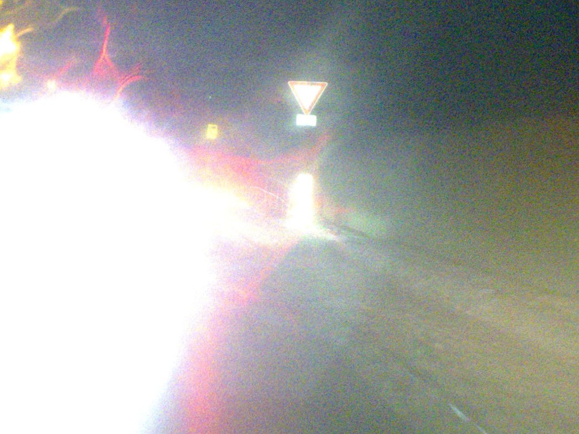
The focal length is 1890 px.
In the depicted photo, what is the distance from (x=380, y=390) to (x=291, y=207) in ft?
88.2

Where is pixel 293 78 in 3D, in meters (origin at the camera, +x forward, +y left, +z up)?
(40.38, -0.08, 2.95)

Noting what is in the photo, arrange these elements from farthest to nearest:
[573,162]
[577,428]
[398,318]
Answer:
[573,162] → [398,318] → [577,428]

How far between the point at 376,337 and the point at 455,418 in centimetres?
471

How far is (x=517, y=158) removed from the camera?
24.6 m

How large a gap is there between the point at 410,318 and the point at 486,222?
8.29 metres

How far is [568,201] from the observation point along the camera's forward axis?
70.5 feet

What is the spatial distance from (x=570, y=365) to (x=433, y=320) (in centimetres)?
444

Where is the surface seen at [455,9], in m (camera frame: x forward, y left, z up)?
(53.49, -4.67, 5.82)

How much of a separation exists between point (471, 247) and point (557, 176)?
20.7 feet

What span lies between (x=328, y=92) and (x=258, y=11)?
2.27 metres

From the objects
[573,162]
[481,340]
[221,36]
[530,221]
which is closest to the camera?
[481,340]

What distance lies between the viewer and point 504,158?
83.2 ft

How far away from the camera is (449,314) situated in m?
19.1

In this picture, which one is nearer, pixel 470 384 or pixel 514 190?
pixel 470 384

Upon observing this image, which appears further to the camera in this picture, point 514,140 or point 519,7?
point 519,7

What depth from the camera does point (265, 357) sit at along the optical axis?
15.5 m

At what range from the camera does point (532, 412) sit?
11.6m

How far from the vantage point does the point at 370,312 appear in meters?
19.3

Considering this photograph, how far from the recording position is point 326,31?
4029 cm

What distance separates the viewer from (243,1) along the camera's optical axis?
40159mm

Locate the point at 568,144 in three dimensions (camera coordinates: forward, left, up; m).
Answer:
(21.32, -3.12, 0.81)

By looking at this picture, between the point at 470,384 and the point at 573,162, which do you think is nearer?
the point at 470,384
